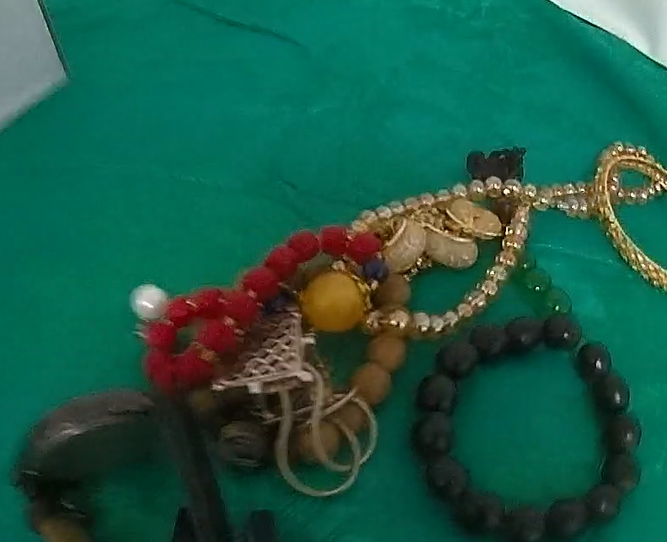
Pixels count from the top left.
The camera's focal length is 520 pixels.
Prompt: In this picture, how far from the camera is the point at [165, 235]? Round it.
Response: ~15 cm

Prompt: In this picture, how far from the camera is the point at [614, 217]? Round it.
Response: ~17 cm

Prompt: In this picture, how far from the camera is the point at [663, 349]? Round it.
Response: ~14 cm

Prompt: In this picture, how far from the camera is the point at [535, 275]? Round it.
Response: ~15 cm

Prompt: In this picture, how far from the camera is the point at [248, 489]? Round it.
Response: ~11 cm

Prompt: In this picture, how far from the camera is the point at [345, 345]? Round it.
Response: ~14 cm

